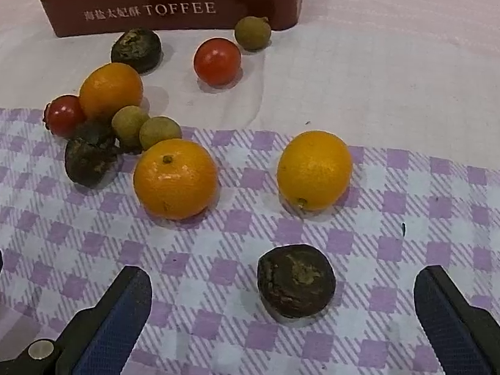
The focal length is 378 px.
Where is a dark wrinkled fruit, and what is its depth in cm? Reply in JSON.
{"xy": [296, 280], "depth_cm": 15.1}
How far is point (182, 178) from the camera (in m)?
0.172
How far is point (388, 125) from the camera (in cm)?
22.4
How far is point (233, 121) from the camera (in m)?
0.226
